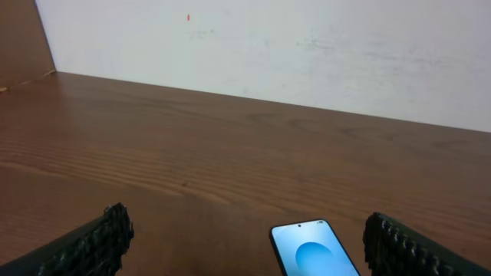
fingertips to the phone along approach axis (meters) = 0.116
the phone L-R distance from jaws (meters) = right: 0.067
the phone height off gripper centerline, wrist view (meters) = down: 0.152
